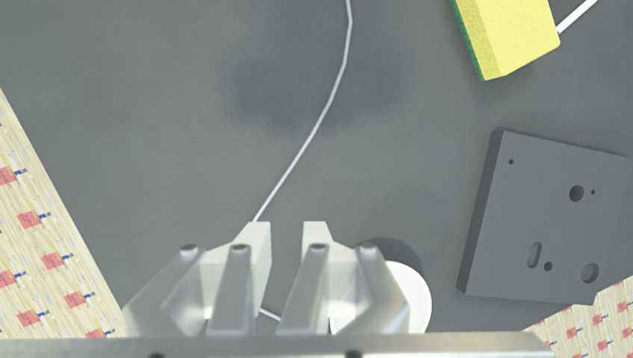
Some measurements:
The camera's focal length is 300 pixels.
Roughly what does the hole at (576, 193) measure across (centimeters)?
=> 1.9 centimeters.
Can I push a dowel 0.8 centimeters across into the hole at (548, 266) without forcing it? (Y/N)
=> Y.
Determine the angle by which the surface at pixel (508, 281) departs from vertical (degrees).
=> 90°.
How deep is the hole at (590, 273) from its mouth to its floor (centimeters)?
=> 0.6 centimeters.
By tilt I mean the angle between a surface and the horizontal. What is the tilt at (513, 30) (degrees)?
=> 0°.
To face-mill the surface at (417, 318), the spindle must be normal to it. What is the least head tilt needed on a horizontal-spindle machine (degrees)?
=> 21°.
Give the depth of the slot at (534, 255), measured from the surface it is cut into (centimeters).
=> 0.5 centimeters.
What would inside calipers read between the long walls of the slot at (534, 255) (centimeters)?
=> 1.5 centimeters.
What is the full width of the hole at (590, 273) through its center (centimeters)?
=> 2.5 centimeters.
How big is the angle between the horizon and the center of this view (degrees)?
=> 77°.
